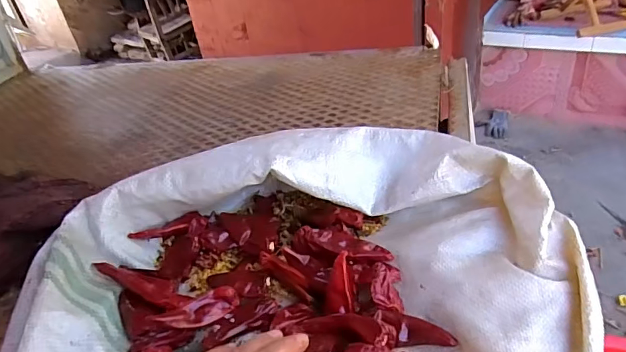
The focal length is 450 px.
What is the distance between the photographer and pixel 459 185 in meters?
0.519

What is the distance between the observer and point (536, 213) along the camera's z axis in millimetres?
461

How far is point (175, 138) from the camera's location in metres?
0.884

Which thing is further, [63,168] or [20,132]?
[20,132]

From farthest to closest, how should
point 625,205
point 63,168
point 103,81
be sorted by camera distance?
point 625,205
point 103,81
point 63,168

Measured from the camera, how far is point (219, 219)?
58.6 cm

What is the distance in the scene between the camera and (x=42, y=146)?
93.8 centimetres

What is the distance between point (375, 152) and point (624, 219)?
3.602 feet

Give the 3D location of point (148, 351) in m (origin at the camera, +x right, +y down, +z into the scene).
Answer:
(-0.157, 0.167, 0.435)

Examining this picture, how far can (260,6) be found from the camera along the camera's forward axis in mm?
1841

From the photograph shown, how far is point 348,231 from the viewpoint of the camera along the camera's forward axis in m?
0.535

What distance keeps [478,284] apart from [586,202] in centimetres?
119.3

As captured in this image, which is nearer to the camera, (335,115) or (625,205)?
(335,115)

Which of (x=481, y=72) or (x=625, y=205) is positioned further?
(x=481, y=72)

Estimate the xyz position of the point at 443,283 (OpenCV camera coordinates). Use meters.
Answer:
(0.130, 0.107, 0.445)

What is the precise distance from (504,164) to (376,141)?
15.7cm

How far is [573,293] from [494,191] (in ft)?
0.446

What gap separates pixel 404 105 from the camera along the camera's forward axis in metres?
0.842

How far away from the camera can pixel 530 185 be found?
47.1cm

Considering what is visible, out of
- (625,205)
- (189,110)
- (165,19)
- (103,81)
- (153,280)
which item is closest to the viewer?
(153,280)

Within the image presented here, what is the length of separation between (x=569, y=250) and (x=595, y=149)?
122.6 cm

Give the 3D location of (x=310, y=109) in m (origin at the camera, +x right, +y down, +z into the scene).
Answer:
(-0.004, -0.130, 0.887)

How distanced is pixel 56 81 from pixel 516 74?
1501 millimetres
